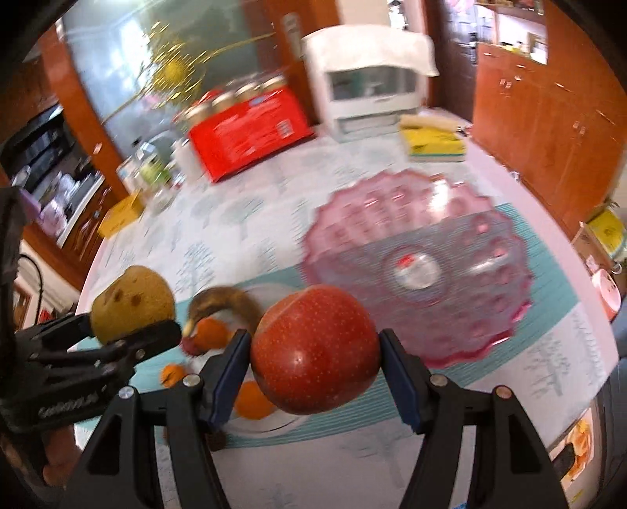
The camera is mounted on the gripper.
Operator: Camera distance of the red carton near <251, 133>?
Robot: 48.9 cm.
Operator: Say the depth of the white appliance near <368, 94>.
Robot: 43.6 cm.
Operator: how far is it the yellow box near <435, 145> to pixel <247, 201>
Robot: 40.5 cm.
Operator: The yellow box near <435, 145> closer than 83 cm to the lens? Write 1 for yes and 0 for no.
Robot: 1
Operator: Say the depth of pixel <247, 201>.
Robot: 46.1 cm.
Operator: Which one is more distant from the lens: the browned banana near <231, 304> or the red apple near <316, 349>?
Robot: The browned banana.
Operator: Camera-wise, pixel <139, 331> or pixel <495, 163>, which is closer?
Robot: Pixel <139, 331>.
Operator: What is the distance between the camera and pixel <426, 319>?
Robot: 24.6 cm.
